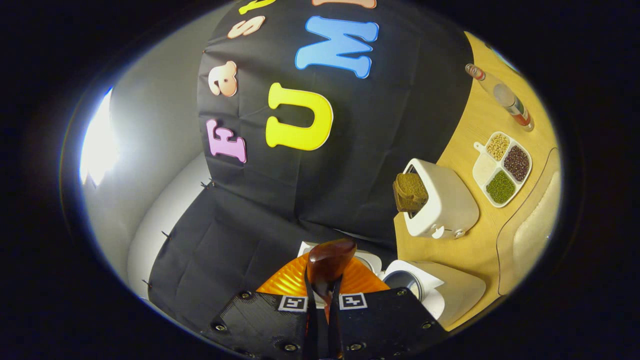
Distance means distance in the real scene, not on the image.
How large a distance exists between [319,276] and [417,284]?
257 millimetres

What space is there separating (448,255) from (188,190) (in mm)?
1927

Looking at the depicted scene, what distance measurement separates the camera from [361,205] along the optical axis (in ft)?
2.414

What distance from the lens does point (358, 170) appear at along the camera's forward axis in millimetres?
647

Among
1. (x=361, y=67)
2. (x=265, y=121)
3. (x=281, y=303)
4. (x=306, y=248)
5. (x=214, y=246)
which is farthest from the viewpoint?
(x=214, y=246)

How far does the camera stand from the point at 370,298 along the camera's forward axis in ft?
0.197

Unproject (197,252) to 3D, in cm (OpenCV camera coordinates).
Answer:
(-75.9, 47.8, 67.4)

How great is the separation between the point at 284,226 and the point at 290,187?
292 mm

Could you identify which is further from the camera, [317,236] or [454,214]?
[317,236]

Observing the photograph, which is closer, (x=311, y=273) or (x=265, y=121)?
(x=311, y=273)

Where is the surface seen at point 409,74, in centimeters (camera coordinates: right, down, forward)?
(28.5, -40.2, 34.7)

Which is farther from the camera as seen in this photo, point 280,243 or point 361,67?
point 280,243

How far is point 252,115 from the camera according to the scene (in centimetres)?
62.5

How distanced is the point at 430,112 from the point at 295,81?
50.4 centimetres

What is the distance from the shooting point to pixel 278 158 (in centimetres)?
72.0

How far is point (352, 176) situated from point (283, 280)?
2.013 feet

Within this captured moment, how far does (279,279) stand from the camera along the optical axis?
0.283 ft

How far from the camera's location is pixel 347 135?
57.2cm

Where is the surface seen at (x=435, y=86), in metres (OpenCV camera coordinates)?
(0.380, -0.368, 0.334)

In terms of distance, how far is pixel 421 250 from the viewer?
1.357 ft

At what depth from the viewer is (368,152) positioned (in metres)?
0.587

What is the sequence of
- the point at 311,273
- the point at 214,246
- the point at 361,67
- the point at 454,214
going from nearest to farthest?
the point at 311,273 < the point at 454,214 < the point at 361,67 < the point at 214,246

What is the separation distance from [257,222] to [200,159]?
55.10 inches
